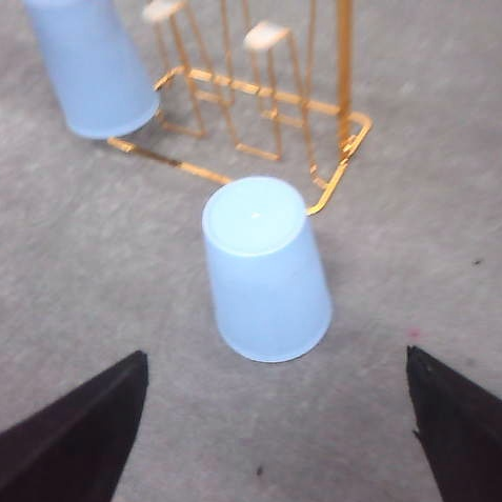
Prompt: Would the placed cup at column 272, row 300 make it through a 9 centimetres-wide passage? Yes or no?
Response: yes

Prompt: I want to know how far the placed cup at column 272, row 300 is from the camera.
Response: about 26.7 centimetres

